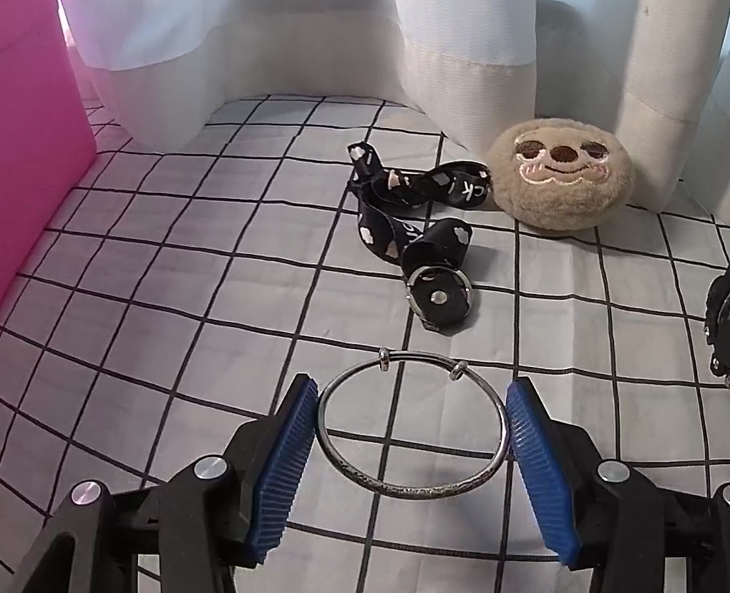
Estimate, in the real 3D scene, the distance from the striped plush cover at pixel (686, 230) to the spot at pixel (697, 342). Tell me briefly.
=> I can't spot any striped plush cover.
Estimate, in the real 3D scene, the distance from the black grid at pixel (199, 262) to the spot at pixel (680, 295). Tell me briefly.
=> Straight line: 25.8 cm.
